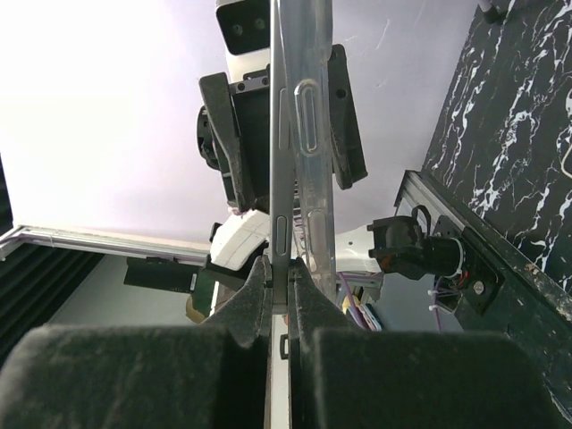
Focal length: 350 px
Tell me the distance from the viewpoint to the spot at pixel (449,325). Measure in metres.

0.570 m

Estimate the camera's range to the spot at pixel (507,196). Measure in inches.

18.8 in

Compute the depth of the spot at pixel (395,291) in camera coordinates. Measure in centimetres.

80.6 cm

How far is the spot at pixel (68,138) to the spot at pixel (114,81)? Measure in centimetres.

17.6 cm

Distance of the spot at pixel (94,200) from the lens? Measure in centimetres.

84.3 cm

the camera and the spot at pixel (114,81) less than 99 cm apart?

yes

